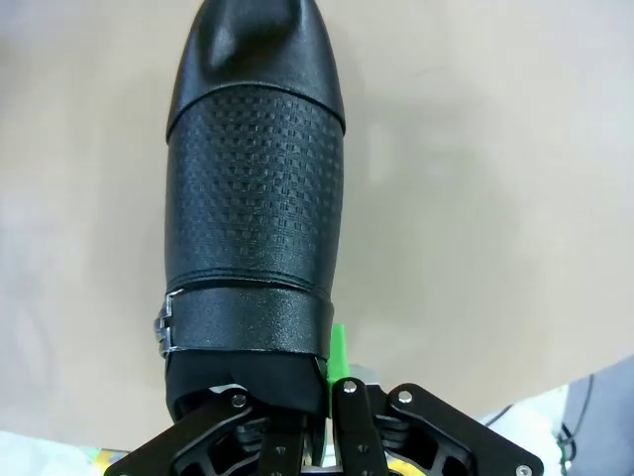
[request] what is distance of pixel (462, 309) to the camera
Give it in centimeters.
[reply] approximately 28.9 cm
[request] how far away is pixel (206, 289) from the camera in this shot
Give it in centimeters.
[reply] approximately 10.7 cm
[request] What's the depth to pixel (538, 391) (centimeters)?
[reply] approximately 30.8 cm
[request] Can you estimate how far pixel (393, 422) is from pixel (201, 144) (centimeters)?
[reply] approximately 10.6 cm
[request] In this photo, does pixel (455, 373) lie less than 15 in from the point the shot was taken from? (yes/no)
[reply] yes
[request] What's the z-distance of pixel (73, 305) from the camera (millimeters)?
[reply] approximately 309 mm
